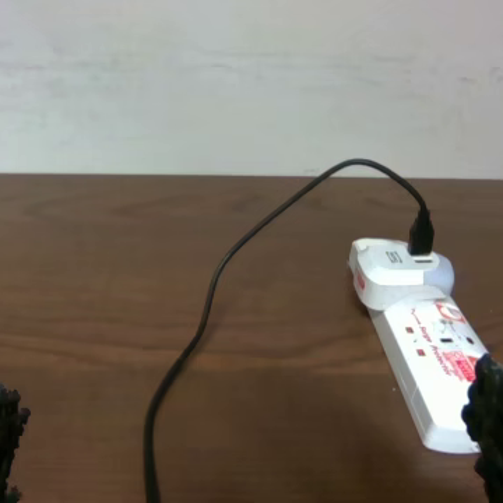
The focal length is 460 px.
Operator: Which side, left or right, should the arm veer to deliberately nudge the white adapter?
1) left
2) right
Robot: 2
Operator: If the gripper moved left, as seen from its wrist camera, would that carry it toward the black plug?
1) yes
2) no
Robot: 2
